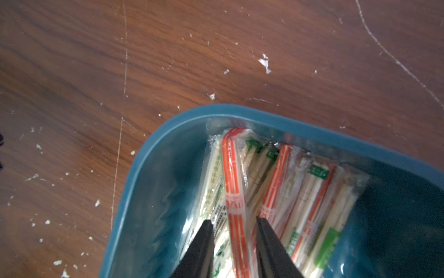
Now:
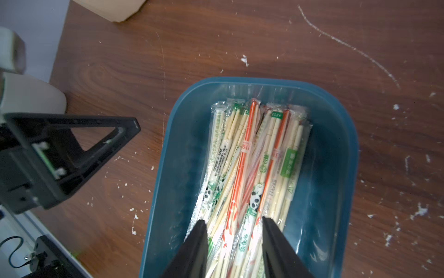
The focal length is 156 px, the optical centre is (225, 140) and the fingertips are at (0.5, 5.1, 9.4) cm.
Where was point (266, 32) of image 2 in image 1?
[304, 26]
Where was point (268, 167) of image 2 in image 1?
[294, 248]
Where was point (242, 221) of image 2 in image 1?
out of view
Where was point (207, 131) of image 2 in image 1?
[198, 168]
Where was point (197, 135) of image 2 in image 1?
[182, 173]
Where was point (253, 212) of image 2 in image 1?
out of view
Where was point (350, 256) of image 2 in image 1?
out of view
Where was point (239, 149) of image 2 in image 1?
[251, 210]
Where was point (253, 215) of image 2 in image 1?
out of view
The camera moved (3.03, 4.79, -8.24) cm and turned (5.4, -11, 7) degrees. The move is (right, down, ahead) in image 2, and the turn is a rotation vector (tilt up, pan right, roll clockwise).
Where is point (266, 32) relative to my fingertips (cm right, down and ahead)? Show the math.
Match in image 1: (304, 26)
Lens distortion: small
Without the rotation = (304, 26) rotated by (-5.4, 11, -7) degrees = (324, 25)
Shift in x = 324 - 266 = 58 px
Pixels from centre = 324 - 225 = 99 px
Depth = (focal length * move right - pixels from centre * move ahead) / shift = (156 * 3.03 - 99 * (-8.24)) / 58 = (472.68 - (-815.76)) / 58 = 1288.44 / 58 = 22.2 cm
Right of the camera ~ 5.8 cm
Down from the camera ~ -14.4 cm
From the fingertips = (right, down, depth) - fingertips = (5.8, -14.4, 22.2) - (0.5, 5.1, 9.4) = (5.3, -19.5, 12.8) cm
Would closing now pinch that exact spot? no
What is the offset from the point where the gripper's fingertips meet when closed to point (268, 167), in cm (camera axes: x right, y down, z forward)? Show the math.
Match in image 1: (294, 248)
Lens distortion: small
Without the rotation = (294, 248) rotated by (-5.4, 11, -7) degrees = (358, 274)
Shift in y = 274 - 167 = 107 px
Pixels from centre = 274 - 140 = 134 px
Depth = (focal length * move down - pixels from centre * move ahead) / shift = (156 * 4.79 - 134 * (-8.24)) / 107 = (747.24 - (-1104.16)) / 107 = 1851.4 / 107 = 17.3 cm
Right of the camera ~ 4.7 cm
Down from the camera ~ 2.8 cm
From the fingertips = (right, down, depth) - fingertips = (4.7, 2.8, 17.3) - (0.5, 5.1, 9.4) = (4.2, -2.3, 7.9) cm
Would closing now pinch that exact spot? no
